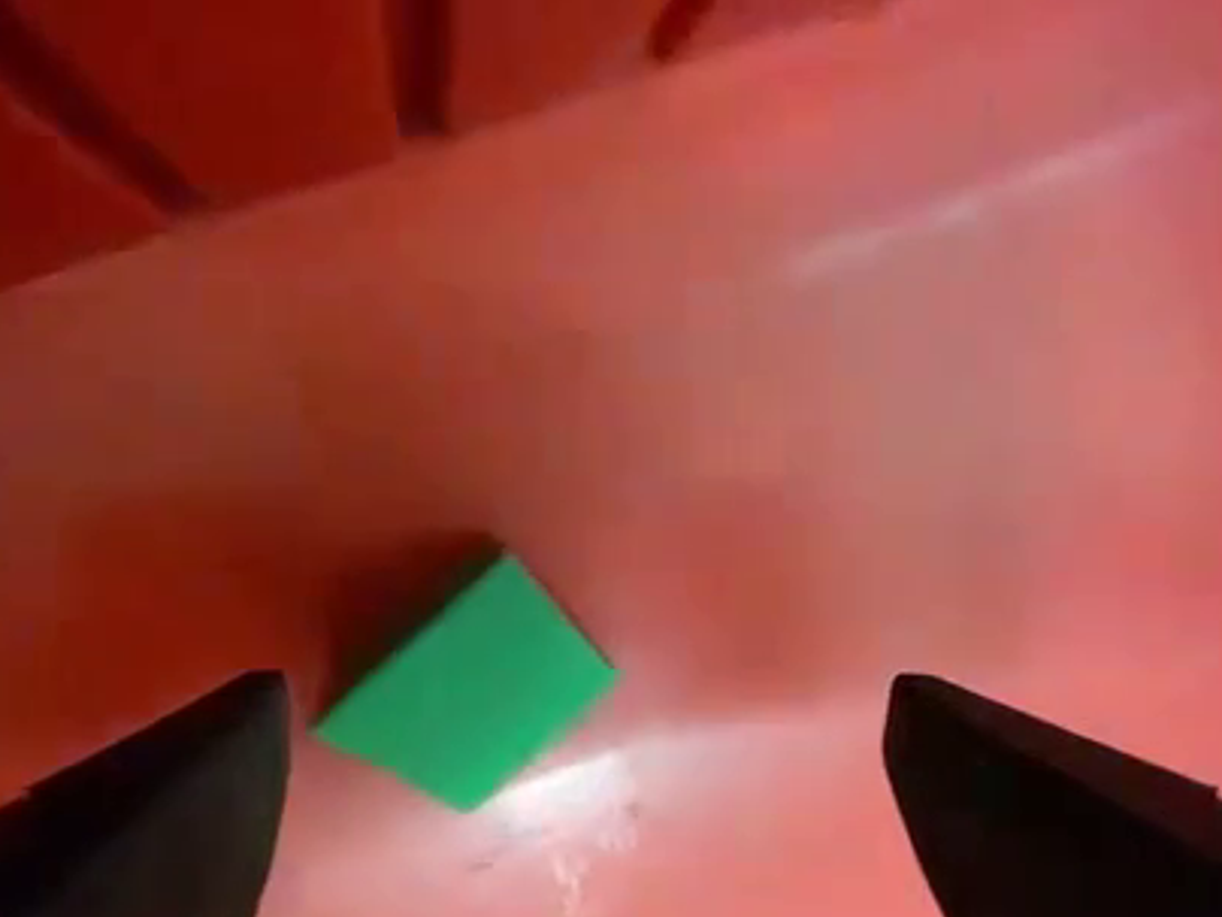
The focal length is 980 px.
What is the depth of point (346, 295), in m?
0.136
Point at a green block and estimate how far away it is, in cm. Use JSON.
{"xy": [497, 676], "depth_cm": 13.1}
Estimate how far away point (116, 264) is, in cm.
13.3
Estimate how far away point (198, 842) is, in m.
0.082
